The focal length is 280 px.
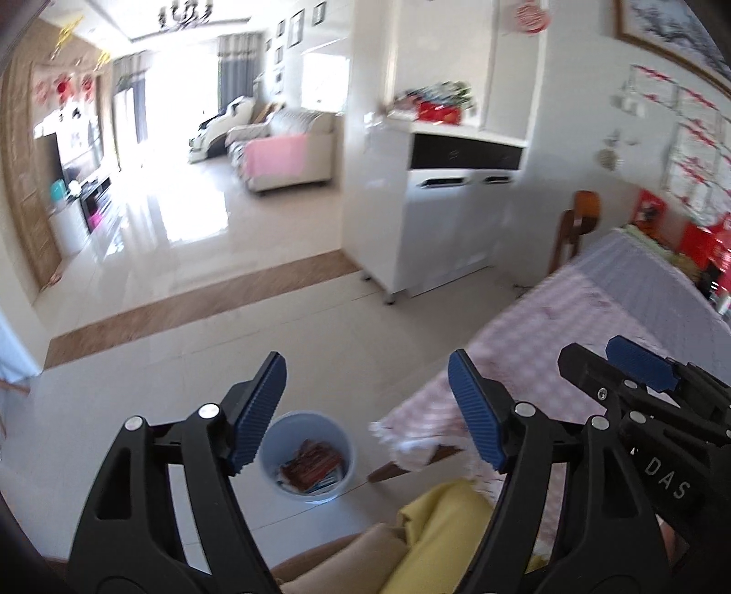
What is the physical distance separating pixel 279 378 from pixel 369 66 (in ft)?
4.688

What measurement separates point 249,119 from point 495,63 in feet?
14.521

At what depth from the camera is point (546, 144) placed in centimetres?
120.8

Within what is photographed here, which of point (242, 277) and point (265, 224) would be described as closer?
point (242, 277)

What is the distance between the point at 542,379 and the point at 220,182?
3503mm

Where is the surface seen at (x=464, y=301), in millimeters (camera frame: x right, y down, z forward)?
(533, 102, 1477)

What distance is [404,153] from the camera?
0.987 metres

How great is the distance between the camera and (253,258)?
166.2 centimetres

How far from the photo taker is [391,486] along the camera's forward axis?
0.715m

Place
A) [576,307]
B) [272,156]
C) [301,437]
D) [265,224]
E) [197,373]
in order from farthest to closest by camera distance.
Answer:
[272,156] > [265,224] > [197,373] > [301,437] > [576,307]

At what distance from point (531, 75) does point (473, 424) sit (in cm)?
180.0

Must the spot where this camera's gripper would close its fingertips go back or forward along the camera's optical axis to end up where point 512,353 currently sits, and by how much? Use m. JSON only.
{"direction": "forward", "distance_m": 0.145}

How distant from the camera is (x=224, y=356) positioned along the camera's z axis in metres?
1.051

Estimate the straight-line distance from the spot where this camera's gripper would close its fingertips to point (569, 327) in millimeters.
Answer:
335

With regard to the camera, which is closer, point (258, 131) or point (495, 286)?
point (495, 286)

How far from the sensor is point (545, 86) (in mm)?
1043

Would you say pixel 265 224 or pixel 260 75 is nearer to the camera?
pixel 265 224

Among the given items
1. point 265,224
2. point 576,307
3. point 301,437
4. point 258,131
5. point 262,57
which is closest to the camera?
point 576,307

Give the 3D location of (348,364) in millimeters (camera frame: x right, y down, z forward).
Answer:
(-76, 330, 1099)

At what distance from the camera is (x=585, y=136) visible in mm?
983

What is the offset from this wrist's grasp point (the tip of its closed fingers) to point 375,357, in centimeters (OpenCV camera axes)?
(3.3, 27.4, 101.1)

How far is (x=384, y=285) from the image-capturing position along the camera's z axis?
1.408m

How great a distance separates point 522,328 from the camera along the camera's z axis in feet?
1.006

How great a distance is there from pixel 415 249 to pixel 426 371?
0.543 m

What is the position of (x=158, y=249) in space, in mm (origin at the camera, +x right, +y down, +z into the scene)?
(-1564, -246, 1674)

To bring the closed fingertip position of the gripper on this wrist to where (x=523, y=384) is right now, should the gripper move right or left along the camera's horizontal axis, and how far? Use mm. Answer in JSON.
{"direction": "right", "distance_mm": 161}

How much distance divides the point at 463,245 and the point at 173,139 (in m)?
5.409
